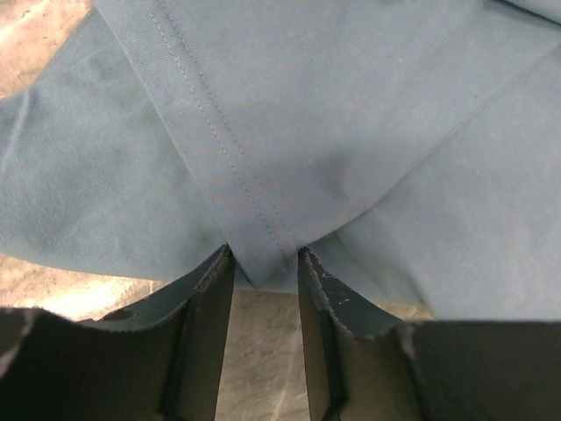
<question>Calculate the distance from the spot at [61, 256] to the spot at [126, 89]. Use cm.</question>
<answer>7.6 cm</answer>
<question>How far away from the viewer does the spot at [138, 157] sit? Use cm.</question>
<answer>14.4 cm</answer>
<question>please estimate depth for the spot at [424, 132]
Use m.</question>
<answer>0.152 m</answer>
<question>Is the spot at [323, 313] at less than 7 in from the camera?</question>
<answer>Yes</answer>
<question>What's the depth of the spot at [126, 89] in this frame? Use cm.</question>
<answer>14.2 cm</answer>
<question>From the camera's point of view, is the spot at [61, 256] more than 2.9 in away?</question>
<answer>Yes</answer>
